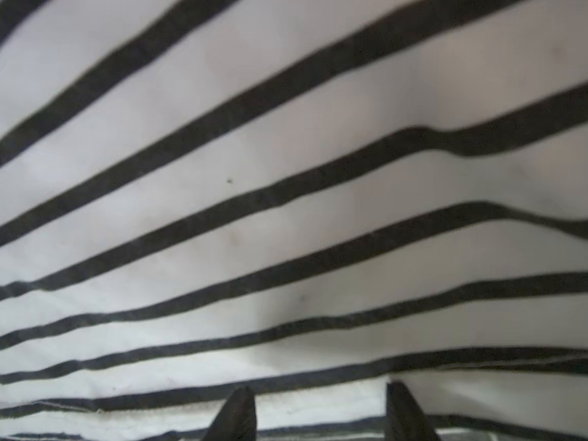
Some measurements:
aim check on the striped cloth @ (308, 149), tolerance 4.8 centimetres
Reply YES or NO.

NO

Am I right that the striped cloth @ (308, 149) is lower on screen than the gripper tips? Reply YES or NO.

NO

